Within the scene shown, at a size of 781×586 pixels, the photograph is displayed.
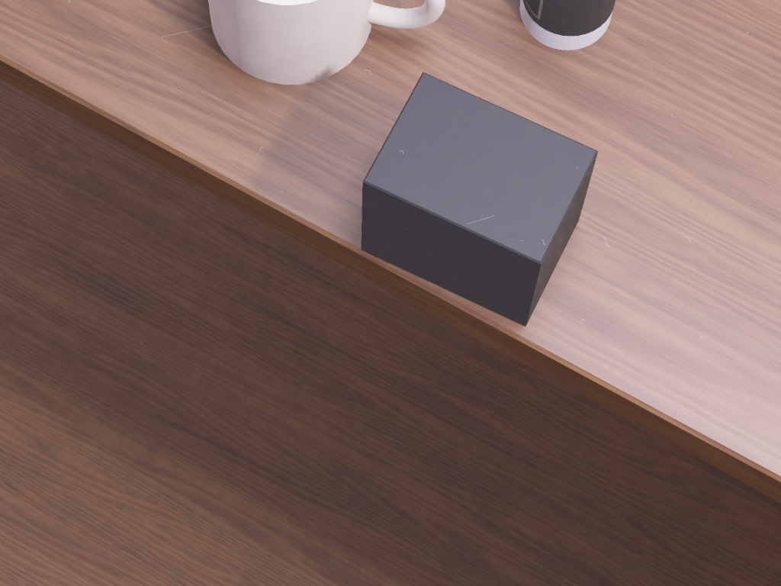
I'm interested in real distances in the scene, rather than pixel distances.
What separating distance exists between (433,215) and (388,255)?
73mm

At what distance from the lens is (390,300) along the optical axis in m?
1.71

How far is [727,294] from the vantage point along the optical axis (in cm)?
97.4

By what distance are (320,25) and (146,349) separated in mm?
774

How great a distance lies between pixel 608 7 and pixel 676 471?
742 millimetres

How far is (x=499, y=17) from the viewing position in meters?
1.02

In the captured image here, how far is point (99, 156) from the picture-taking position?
5.754 feet

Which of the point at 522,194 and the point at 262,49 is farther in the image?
the point at 262,49

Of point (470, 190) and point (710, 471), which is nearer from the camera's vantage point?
point (470, 190)

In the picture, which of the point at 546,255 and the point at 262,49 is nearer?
the point at 546,255

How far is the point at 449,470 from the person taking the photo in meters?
1.66

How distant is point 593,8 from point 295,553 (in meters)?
0.76

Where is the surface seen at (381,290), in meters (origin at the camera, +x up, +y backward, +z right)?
(0.002, -1.715, -0.007)

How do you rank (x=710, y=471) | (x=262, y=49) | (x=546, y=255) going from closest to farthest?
(x=546, y=255) < (x=262, y=49) < (x=710, y=471)

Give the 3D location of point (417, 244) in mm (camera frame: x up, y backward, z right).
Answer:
(22, -937, 13)

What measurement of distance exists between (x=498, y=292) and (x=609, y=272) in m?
0.07

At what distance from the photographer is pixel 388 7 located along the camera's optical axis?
1.00m

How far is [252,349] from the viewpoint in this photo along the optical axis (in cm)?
169.4

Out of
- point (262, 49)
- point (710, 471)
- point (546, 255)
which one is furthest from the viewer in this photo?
point (710, 471)

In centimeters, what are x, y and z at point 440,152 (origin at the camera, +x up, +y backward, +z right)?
(6.3, -90.7, 2.2)

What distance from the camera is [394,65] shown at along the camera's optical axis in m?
1.01

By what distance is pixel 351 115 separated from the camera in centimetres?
100.3

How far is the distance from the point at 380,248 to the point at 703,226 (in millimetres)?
159
